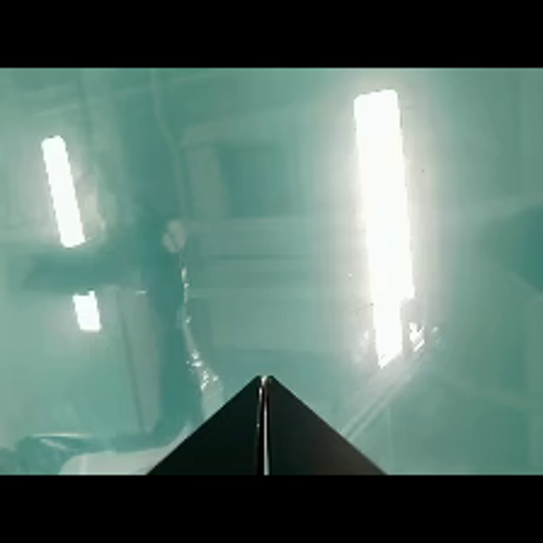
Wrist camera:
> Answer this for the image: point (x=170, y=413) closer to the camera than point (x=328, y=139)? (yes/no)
No.
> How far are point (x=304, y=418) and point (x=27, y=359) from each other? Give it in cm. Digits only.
33.7
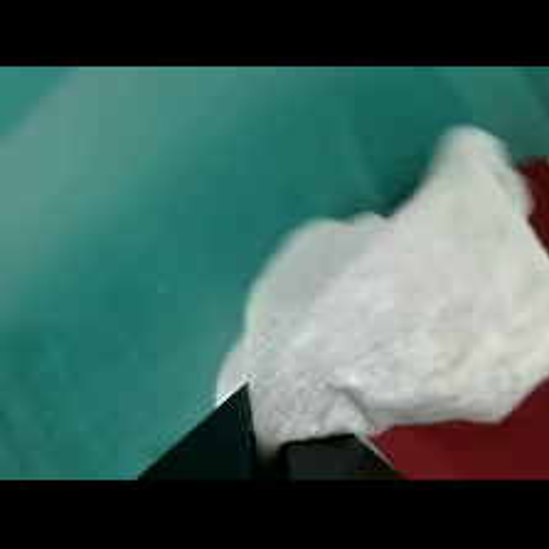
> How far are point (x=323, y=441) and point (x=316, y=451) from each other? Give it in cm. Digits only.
0.4
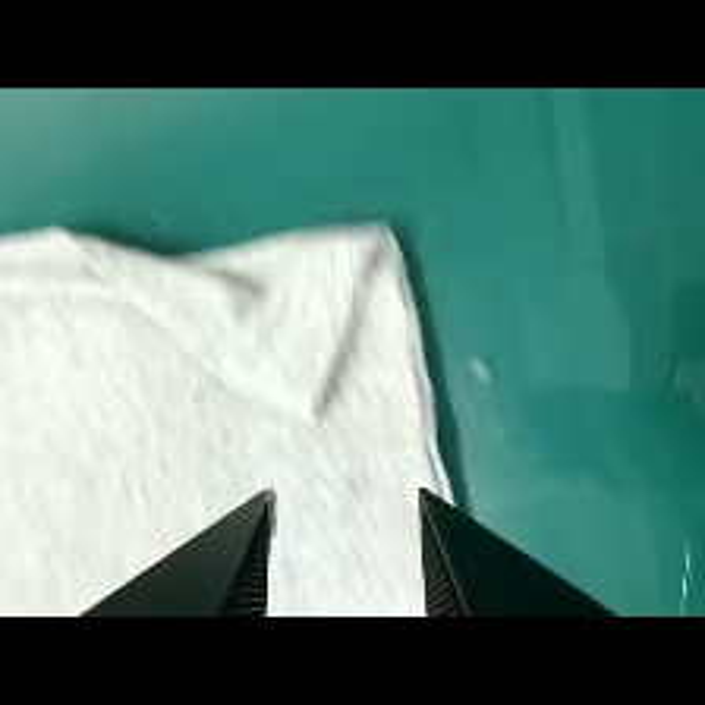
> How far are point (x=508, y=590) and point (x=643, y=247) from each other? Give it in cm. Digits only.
18.1
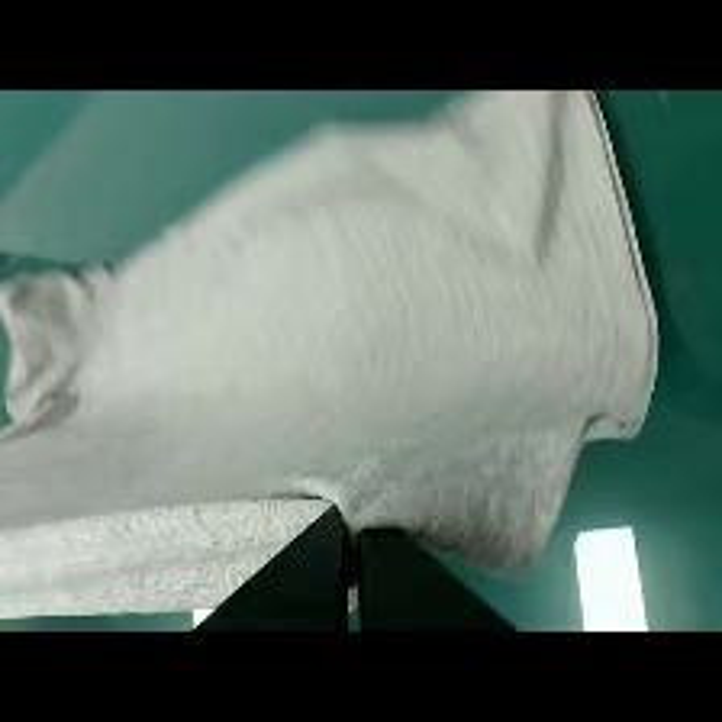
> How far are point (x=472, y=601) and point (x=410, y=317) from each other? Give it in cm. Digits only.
17.2
